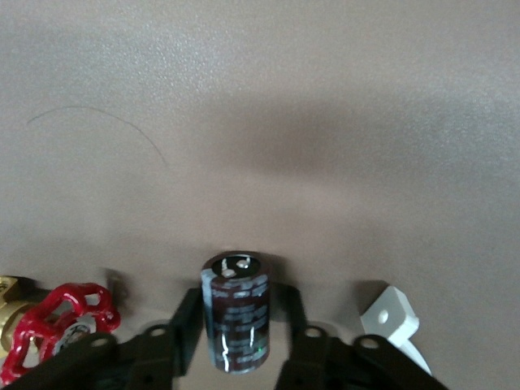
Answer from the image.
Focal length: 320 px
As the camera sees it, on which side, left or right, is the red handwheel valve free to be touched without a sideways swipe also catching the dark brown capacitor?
left
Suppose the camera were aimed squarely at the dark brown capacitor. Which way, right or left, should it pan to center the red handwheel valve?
left
